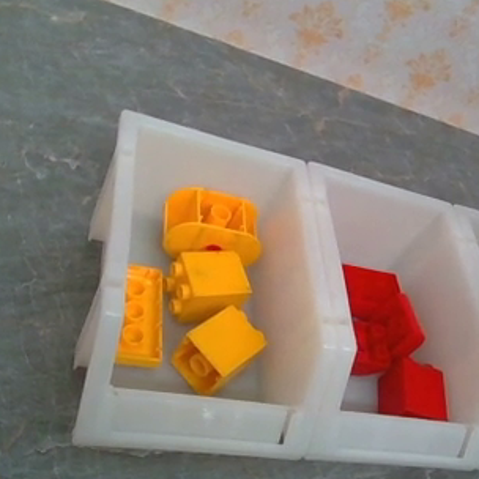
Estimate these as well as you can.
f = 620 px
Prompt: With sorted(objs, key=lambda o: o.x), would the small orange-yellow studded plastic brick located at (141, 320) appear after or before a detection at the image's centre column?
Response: before

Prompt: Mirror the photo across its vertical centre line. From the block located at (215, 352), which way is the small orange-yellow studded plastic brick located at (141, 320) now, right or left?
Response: right

